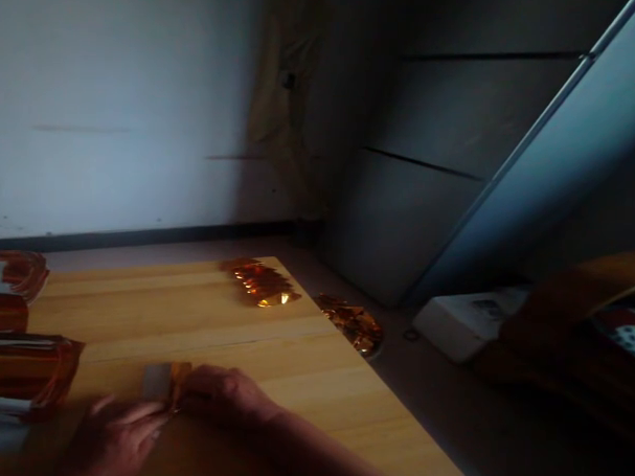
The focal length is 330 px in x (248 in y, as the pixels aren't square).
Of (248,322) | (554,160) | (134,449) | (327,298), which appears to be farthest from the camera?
(327,298)

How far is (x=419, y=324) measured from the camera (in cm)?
140.4

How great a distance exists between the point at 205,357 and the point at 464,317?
3.552 feet

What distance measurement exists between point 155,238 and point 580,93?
170.1 cm

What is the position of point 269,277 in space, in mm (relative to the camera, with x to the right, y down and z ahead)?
(-98, 109, 687)

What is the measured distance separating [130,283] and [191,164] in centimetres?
113.9

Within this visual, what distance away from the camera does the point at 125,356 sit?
1.312ft

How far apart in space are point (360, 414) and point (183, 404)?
0.228m

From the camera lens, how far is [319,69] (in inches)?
57.06

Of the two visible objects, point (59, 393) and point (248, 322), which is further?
point (248, 322)

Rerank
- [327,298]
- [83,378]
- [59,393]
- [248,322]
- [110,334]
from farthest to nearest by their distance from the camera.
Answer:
[327,298]
[248,322]
[110,334]
[83,378]
[59,393]

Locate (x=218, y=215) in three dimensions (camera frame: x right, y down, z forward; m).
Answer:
(-0.518, -0.166, 1.720)

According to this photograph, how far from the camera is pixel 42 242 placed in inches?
51.30

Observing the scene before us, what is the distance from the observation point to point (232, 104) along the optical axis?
1.446 meters

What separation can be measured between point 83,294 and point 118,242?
4.276ft

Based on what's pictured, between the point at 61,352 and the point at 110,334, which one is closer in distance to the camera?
the point at 61,352

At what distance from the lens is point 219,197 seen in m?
1.651

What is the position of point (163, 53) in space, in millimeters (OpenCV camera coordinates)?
(-576, -910, 1261)

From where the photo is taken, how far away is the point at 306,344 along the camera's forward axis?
526mm

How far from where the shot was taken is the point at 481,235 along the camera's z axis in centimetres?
128.4

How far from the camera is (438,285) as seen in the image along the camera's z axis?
1.420 meters

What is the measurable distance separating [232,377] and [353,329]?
855mm
